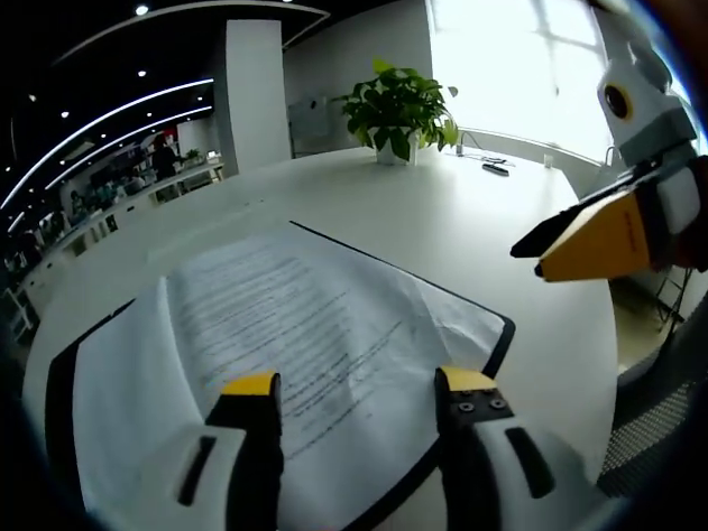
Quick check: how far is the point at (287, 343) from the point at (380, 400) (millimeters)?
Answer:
about 70 millimeters
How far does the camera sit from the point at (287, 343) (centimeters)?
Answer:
about 14.4 centimeters
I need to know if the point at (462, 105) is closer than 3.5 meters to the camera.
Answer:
yes
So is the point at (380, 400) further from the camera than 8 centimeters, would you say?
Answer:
yes
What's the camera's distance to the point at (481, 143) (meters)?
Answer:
about 1.703 meters
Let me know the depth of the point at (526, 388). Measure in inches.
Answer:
about 4.1 inches
